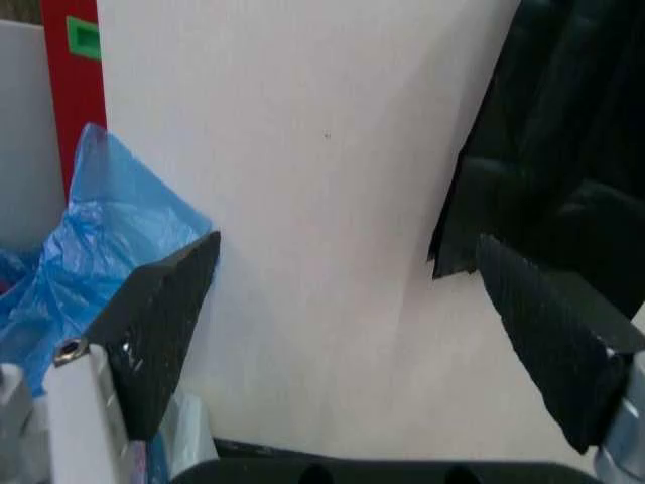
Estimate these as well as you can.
Q: Which one's further back, pixel (243, 187) or pixel (495, 157)?
A: Pixel (243, 187).
Q: Depth check: is pixel (287, 412) in front of pixel (253, 209) from the camera's point of view? Write 1 for yes and 0 for no.
A: 0
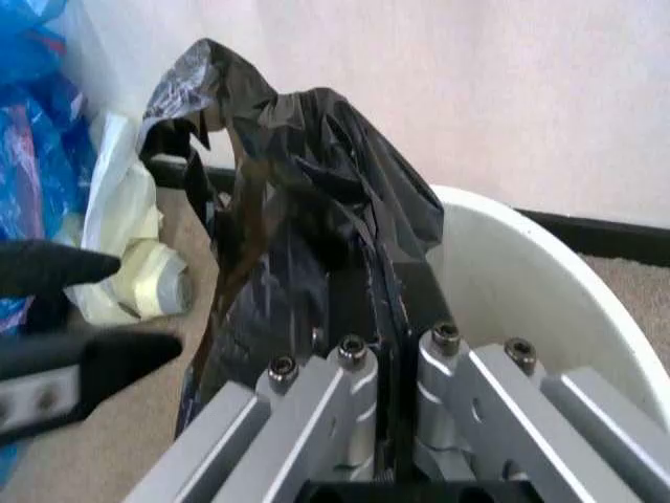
Q: Which one's further back, pixel (158, 199) or pixel (142, 195)?
A: Pixel (158, 199).
Q: Depth check: is pixel (577, 218) in front of pixel (24, 282) from the camera's point of view? Write 1 for yes and 0 for no.
A: 0
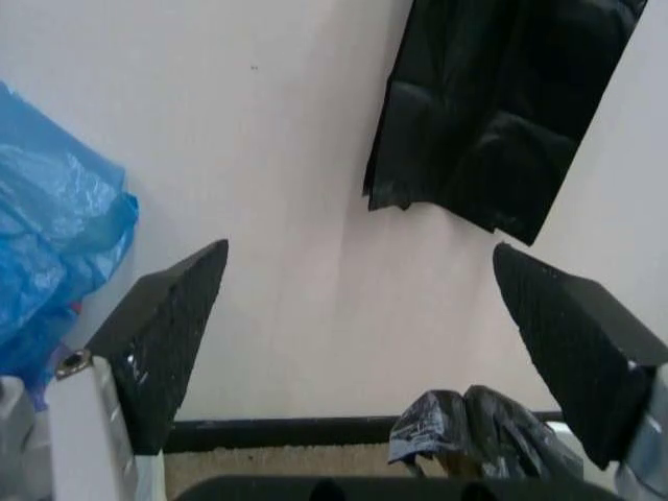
Q: Which one's further back, pixel (406, 210) or pixel (165, 118)?
A: Pixel (406, 210).
Q: Depth check: is pixel (133, 314) in front of pixel (394, 214) from the camera's point of view? Write 1 for yes and 0 for no.
A: 1
